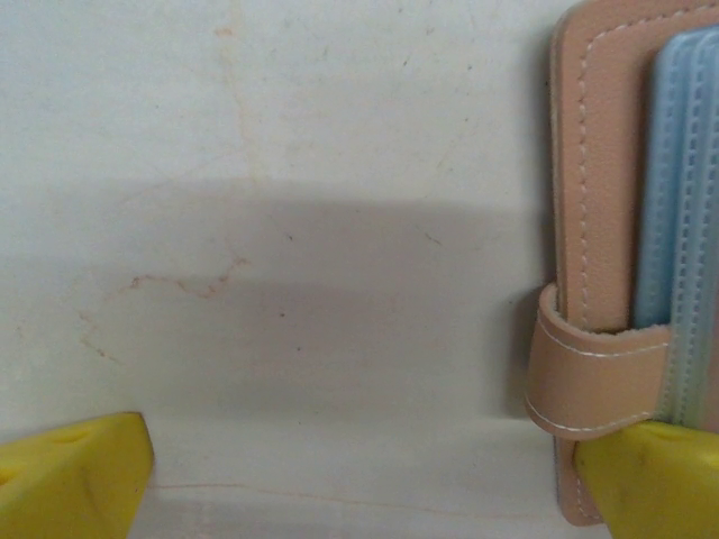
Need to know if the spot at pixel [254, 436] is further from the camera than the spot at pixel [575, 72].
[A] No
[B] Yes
B
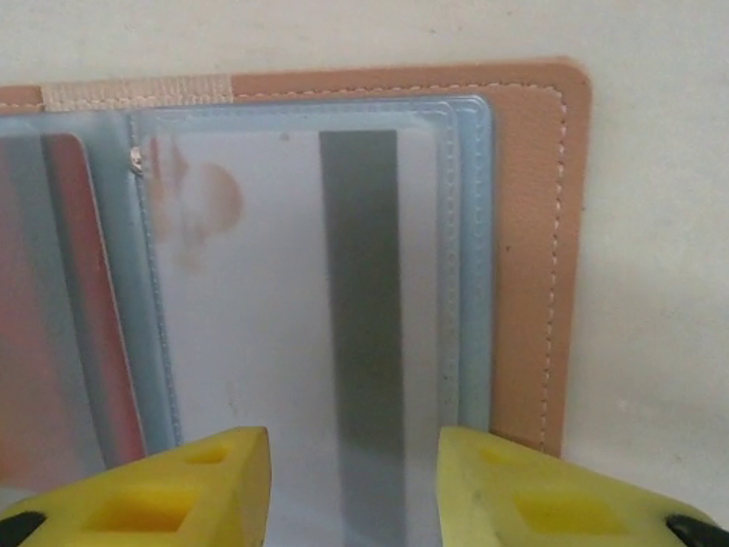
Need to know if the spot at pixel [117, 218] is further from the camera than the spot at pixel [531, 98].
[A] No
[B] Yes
B
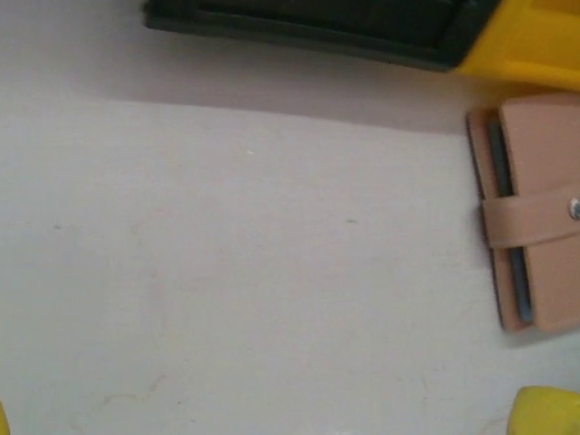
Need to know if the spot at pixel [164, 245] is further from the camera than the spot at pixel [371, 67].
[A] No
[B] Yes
A
